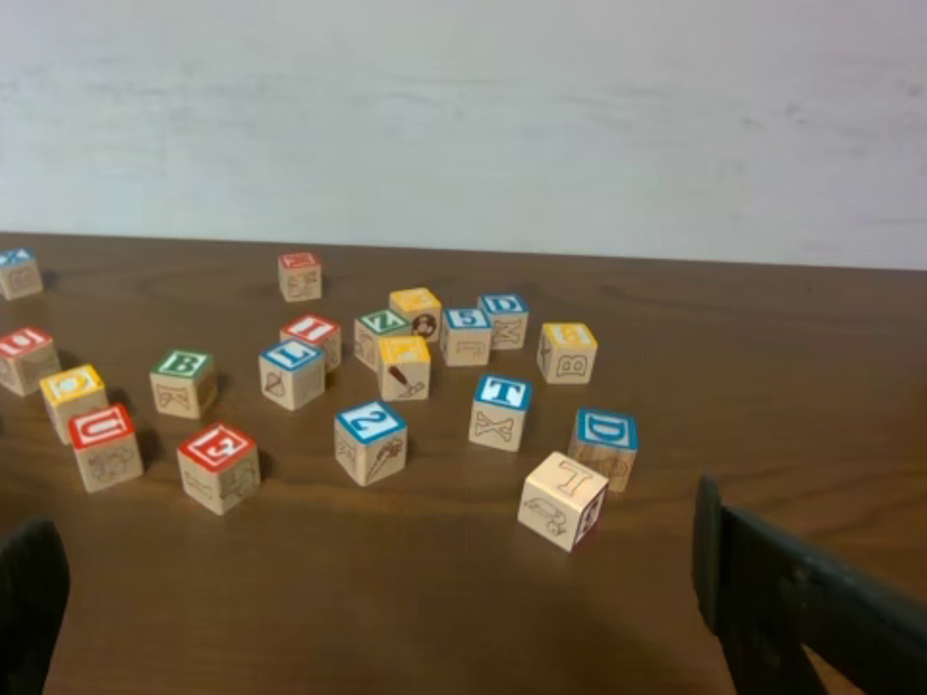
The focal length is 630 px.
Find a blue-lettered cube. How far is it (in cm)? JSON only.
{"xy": [371, 431], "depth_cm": 33.1}
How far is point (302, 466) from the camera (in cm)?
35.2
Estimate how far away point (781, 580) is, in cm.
7.6
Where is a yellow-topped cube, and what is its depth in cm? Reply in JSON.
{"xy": [402, 350], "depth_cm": 39.9}
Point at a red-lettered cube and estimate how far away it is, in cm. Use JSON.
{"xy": [217, 454], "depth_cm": 31.4}
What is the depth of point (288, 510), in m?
0.33
